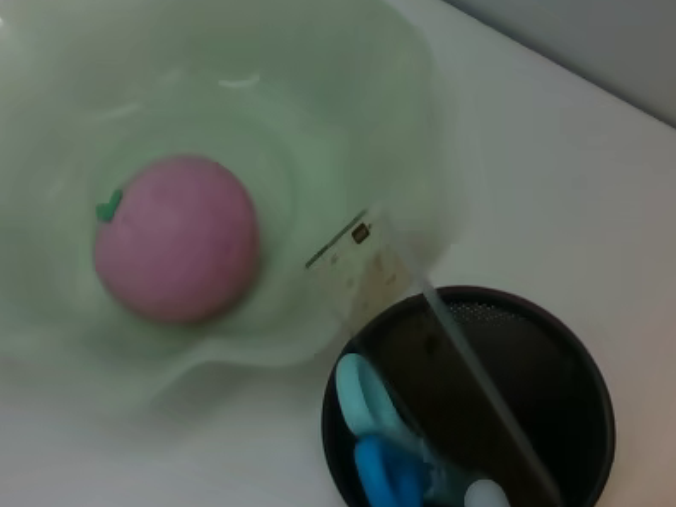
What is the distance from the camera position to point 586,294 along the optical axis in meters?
0.419

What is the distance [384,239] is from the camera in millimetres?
294

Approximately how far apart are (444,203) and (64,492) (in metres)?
0.193

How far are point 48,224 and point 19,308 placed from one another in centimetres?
5.5

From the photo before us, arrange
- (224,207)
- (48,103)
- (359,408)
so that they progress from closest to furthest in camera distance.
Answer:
(359,408) < (224,207) < (48,103)

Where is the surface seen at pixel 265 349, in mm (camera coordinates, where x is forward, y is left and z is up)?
(374, 26, -35)

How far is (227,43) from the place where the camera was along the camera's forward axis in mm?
465

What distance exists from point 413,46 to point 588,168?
93 mm

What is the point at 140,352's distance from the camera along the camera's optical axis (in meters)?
0.416

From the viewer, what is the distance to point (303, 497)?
39.3cm

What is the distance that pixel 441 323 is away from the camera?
313 mm

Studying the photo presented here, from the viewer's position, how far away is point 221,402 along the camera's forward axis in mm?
411

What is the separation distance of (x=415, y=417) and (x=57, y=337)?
6.05 inches

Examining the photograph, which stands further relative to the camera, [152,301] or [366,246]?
[152,301]

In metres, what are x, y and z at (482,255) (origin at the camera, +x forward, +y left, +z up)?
(0.430, -0.060, -0.001)

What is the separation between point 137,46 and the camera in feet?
1.516

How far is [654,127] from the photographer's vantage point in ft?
1.473

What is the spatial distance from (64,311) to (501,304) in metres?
0.193

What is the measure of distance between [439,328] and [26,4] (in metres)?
0.242

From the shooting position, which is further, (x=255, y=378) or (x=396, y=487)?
(x=255, y=378)

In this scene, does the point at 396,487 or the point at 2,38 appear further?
the point at 2,38

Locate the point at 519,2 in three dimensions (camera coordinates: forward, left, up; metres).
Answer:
(0.455, -0.080, 0.111)

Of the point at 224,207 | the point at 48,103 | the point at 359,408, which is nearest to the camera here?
the point at 359,408
